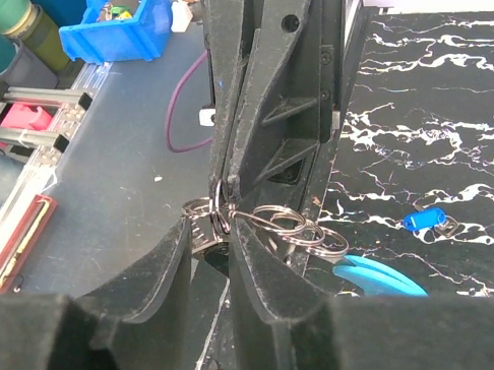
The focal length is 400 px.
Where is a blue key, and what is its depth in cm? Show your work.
Location: (421, 220)
Edge pixels: (403, 226), (444, 214)
Span in the image = √((444 - 403)² + (226 - 214)²) = 43 px
True span ≈ 5.0 cm
Distance = focal length · true span / span in the image = 400 · 5.0 / 43 = 46.5 cm
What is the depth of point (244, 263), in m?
0.099
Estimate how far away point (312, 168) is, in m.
0.597
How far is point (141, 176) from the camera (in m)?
0.709
